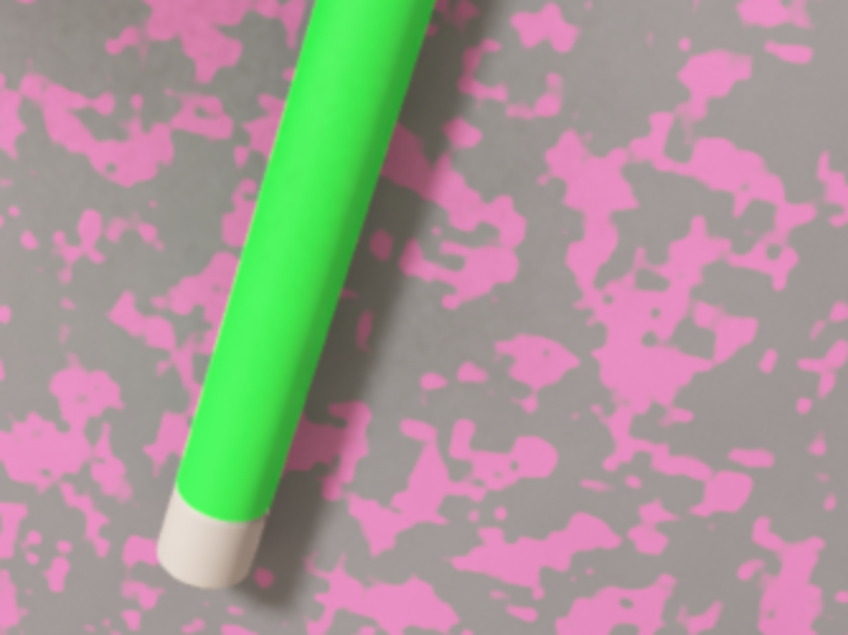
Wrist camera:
viewer distance to the marker located at (331, 146): 16.5 cm
pixel (793, 580) left/right of gripper: Right
the marker located at (331, 146) sideways correction: Left: 0.9 cm
